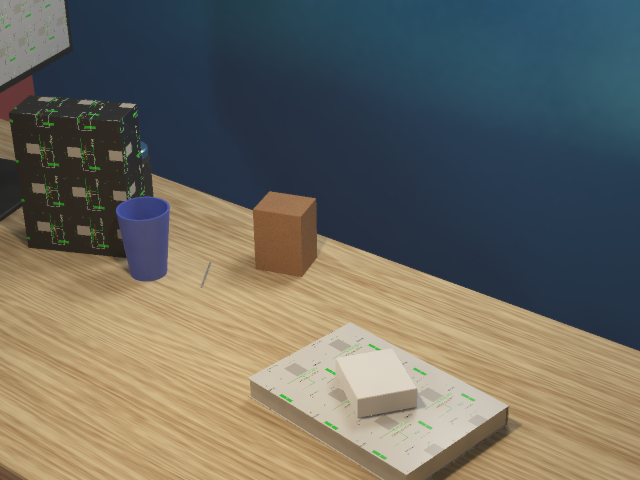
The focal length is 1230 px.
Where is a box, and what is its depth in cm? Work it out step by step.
Location: (376, 382)
Opposite edges: (342, 388), (409, 376)
Size in pixels = sqrt((409 - 342)^2 + (388 - 376)^2) = 68 px
True size ≈ 7.6 cm
Depth = focal length * true size / size in pixels = 1230 * 7.6 / 68 = 137.5 cm
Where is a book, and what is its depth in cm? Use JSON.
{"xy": [383, 436], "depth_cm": 132.3}
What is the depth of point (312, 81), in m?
2.124
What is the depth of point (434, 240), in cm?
208.7
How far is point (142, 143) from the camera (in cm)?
185.1
